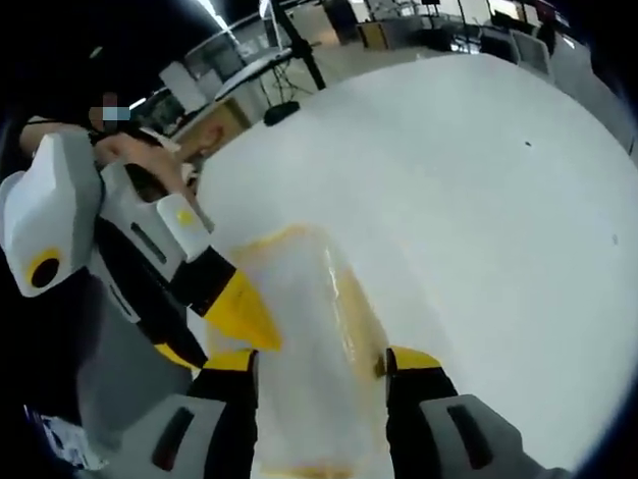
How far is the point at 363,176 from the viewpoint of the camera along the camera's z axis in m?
0.27

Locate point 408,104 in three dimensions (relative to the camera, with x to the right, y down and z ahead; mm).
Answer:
(167, -257, 325)

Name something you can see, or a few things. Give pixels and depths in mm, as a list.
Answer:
- container (306,353): 182 mm

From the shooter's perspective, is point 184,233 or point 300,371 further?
point 300,371

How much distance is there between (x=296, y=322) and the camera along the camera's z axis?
7.95 inches

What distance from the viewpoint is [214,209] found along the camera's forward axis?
1.222 ft

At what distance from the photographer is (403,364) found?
7.3 centimetres

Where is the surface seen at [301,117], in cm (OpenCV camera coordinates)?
(-4.1, -28.0, 43.9)

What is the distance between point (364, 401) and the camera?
5.51 inches

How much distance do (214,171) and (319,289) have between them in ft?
1.40

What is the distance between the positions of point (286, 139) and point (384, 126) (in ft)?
0.64

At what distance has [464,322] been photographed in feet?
0.46

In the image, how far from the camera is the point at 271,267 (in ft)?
0.81

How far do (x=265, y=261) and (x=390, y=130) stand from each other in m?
0.27

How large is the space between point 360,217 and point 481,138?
23.2 centimetres

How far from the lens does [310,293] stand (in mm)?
213

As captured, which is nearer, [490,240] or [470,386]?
[470,386]

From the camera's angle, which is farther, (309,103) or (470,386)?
(309,103)
